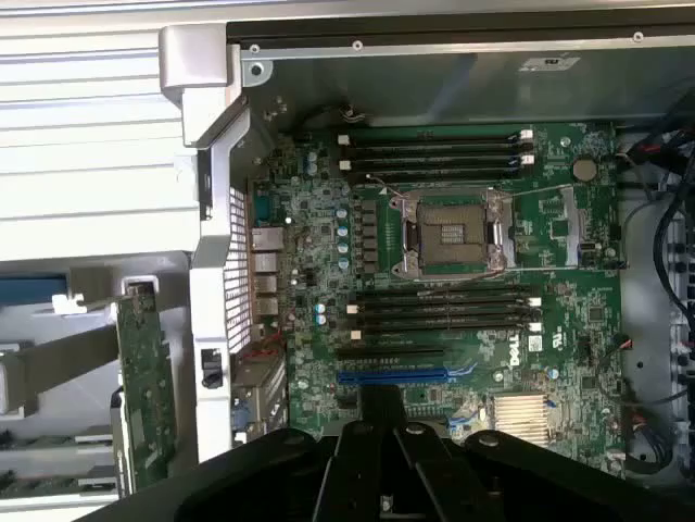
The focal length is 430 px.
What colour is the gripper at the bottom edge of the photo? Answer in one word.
Black
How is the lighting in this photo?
The left side is very bright and washed out, while the inside of the case is darker but still clear.
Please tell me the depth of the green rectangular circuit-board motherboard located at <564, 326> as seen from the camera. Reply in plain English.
The green rectangular circuit-board motherboard located at <564, 326> sits 358 mm from the camera.
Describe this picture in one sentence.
An open computer case shows a Dell circuit board with an exposed processor socket and slots, with a black gripper reaching in from the bottom and other hardware on the left.
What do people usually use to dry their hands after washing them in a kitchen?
A towel
